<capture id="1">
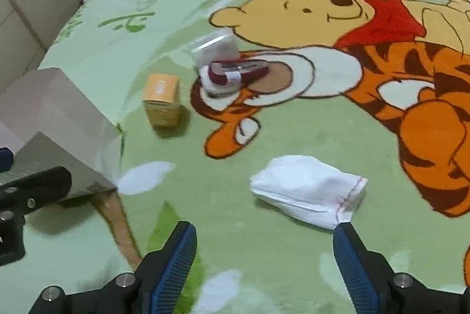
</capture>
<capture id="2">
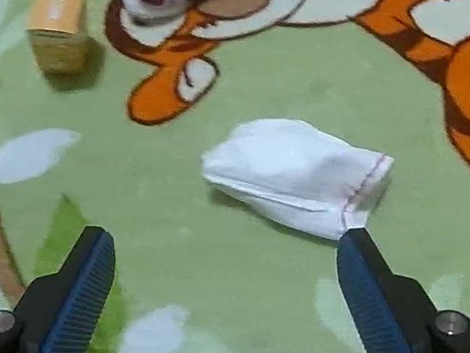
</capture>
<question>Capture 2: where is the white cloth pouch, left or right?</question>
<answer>Right.</answer>
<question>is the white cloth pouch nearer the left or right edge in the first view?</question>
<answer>Right.</answer>
